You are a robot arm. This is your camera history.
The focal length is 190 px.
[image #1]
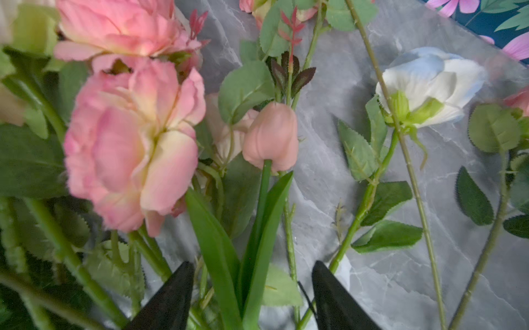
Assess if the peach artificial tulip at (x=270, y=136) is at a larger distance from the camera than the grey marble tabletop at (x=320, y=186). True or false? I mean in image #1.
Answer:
false
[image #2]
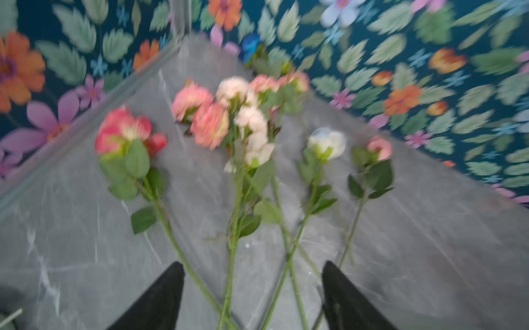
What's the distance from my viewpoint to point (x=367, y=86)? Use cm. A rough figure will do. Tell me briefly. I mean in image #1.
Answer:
Maybe 20 centimetres.
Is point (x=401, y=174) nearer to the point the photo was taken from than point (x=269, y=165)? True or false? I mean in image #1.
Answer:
false
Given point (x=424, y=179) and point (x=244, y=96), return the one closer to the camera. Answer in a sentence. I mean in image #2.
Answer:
Point (x=244, y=96) is the nearer one.
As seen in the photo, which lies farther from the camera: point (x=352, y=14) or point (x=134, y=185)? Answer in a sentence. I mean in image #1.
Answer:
Point (x=352, y=14) is the farther one.
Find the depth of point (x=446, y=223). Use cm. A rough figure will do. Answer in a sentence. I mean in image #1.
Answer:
Its depth is about 19 centimetres.
